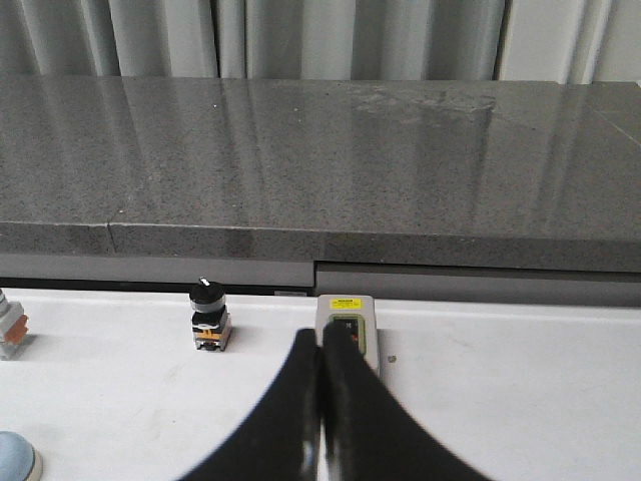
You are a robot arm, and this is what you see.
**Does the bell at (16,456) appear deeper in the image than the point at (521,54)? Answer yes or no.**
no

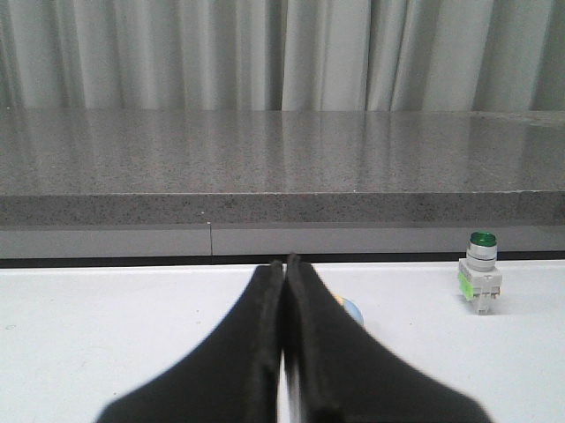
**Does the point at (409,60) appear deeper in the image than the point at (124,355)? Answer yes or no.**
yes

